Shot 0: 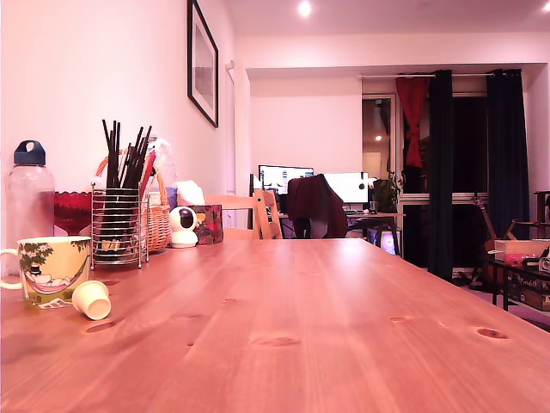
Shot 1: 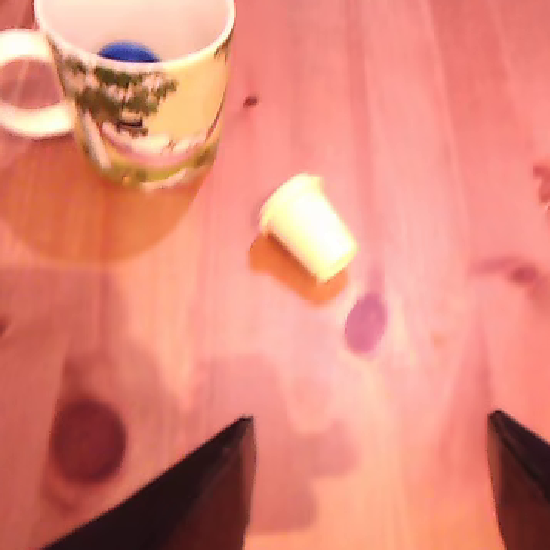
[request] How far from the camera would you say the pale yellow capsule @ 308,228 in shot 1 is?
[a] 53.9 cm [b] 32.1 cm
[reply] b
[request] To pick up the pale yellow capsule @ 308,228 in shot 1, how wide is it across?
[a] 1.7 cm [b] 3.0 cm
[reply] b
